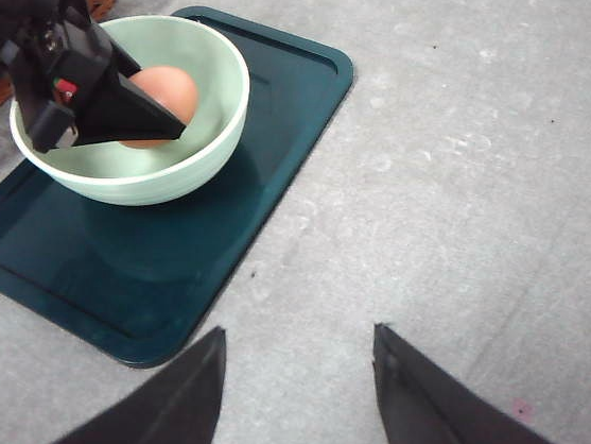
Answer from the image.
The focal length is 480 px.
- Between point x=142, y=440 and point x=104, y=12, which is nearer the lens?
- Point x=142, y=440.
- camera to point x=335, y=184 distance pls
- 315 mm.
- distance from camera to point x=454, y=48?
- 383 mm.
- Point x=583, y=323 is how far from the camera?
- 264 mm.
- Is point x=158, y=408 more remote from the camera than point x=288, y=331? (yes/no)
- No.
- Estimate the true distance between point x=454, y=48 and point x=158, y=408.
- 375 mm.
